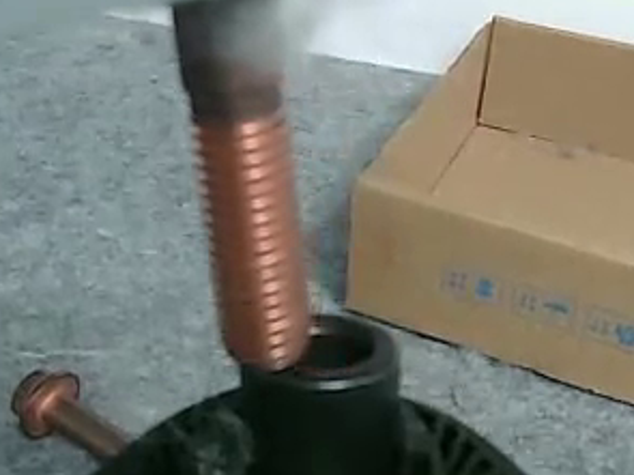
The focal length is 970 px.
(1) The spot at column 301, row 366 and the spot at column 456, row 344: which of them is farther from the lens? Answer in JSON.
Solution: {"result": "spot at column 456, row 344"}
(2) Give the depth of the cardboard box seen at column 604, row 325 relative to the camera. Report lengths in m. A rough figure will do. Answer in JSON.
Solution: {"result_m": 0.28}
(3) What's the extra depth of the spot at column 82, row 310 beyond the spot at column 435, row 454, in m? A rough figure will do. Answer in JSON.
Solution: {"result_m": 0.21}
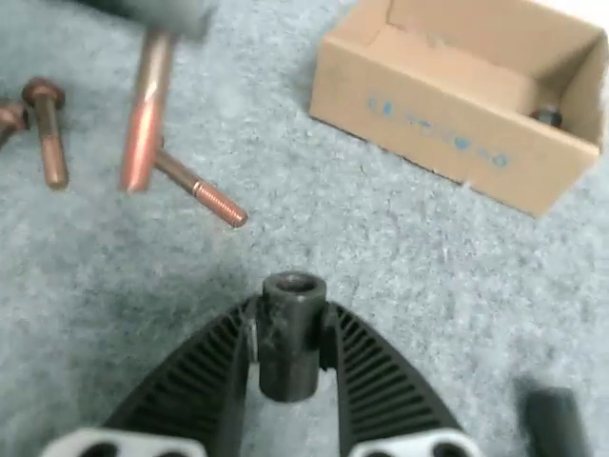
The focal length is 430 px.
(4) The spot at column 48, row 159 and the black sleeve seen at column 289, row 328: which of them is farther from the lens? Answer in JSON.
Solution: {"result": "spot at column 48, row 159"}
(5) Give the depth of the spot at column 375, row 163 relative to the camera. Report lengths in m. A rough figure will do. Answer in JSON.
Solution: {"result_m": 0.26}
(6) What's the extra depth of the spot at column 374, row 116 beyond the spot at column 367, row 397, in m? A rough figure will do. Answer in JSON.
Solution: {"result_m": 0.16}
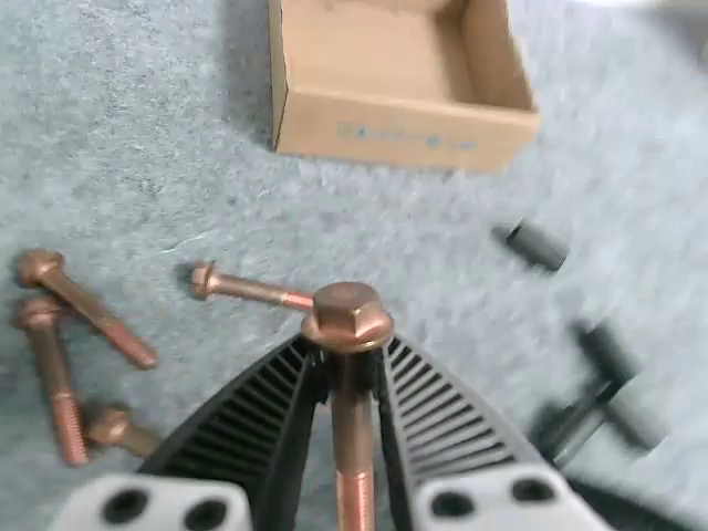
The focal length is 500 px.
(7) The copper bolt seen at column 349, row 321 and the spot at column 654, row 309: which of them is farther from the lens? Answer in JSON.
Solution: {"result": "spot at column 654, row 309"}
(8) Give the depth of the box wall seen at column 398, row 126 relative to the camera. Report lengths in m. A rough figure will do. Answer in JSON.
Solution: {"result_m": 0.28}
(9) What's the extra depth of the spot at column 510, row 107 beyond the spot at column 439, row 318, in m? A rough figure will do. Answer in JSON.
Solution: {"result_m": 0.07}
